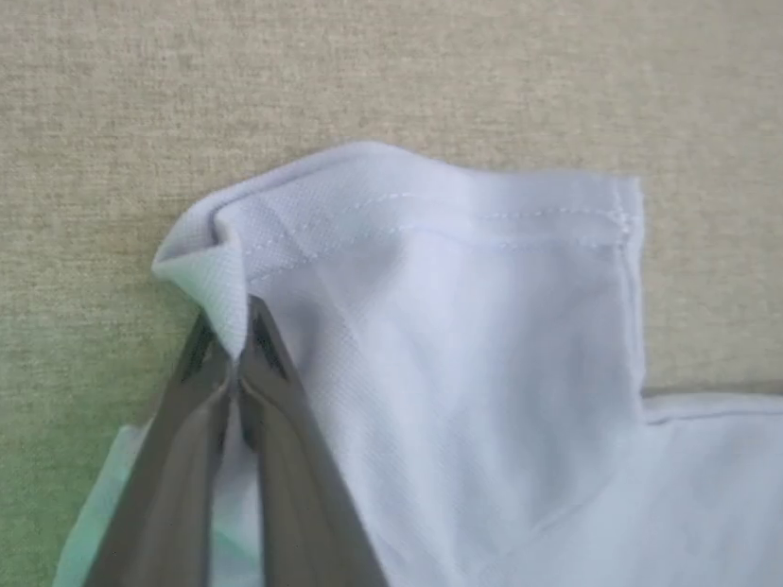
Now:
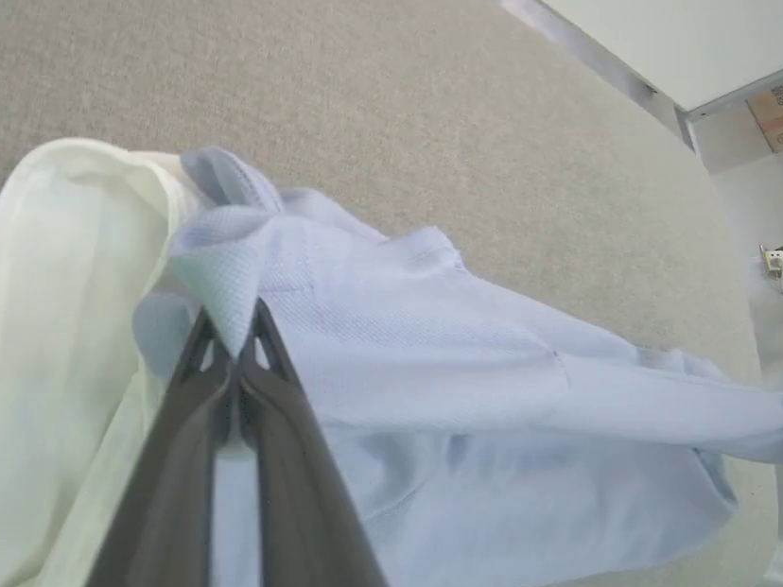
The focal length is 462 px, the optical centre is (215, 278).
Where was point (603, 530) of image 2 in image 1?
out of view
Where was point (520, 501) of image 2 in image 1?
out of view
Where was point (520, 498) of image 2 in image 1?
out of view
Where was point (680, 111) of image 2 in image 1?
out of view
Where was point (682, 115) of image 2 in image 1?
out of view
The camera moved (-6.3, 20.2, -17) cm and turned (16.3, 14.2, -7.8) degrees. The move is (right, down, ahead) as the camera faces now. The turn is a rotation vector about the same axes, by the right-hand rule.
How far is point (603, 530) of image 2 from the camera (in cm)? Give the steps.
In image 1: out of view, so can't triangulate
Depth ~ 27.5 cm
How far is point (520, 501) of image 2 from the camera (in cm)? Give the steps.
In image 1: out of view, so can't triangulate
Depth ~ 25.0 cm
